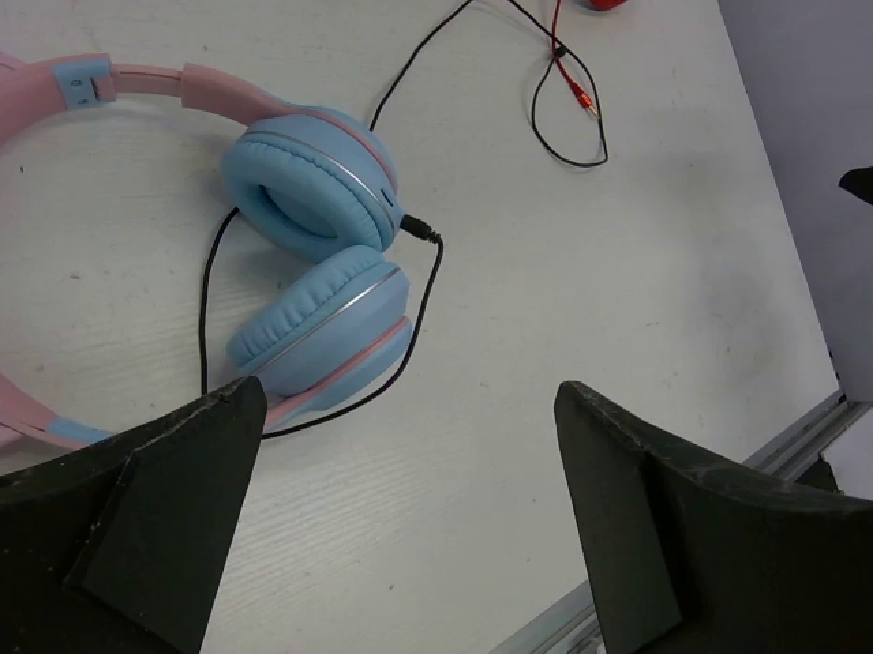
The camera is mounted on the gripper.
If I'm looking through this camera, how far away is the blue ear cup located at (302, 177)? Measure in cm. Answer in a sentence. Its depth is about 23.3 centimetres.
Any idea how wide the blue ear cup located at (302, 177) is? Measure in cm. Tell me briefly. Just about 7.7 centimetres.
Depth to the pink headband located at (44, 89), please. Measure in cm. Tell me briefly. Roughly 22.6 centimetres from the viewpoint.
